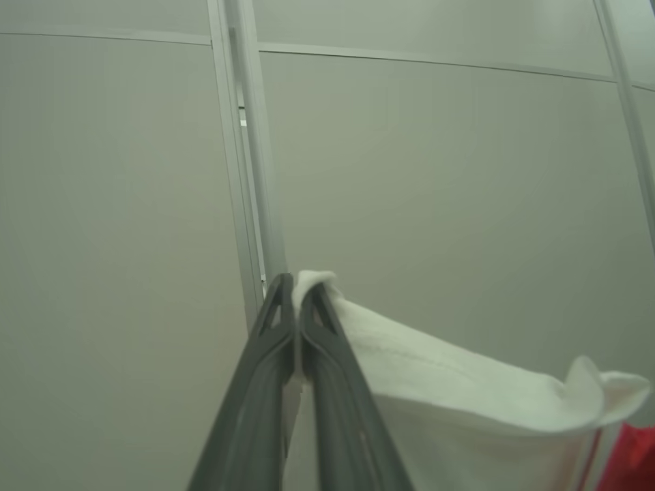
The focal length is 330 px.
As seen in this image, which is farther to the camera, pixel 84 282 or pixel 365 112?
pixel 365 112

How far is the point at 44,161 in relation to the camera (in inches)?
15.95

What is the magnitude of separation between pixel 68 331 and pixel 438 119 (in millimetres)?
709

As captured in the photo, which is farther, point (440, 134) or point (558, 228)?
point (558, 228)

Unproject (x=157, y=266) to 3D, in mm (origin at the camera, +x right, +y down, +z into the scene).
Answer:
(-236, 29, 447)

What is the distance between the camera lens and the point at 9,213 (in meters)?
0.38

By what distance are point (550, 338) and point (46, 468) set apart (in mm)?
892

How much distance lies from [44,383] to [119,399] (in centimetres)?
8.9

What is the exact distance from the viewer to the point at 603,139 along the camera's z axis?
2.807 feet

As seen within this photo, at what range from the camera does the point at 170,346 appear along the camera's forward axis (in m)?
0.44

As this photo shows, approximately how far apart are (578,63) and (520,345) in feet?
2.35

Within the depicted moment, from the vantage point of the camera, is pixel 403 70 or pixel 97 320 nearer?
pixel 97 320

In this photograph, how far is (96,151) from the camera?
434mm

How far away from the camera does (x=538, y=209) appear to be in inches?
29.51

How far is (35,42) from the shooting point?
0.42 meters

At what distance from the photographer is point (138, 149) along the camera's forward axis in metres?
0.46

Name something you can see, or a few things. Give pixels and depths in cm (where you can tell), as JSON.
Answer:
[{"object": "pale panelled wall", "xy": [69, 239], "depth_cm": 40.5}, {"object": "white sleeve", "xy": [443, 395]}]

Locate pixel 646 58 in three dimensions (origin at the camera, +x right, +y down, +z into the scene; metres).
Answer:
(0.822, -0.482, 0.897)
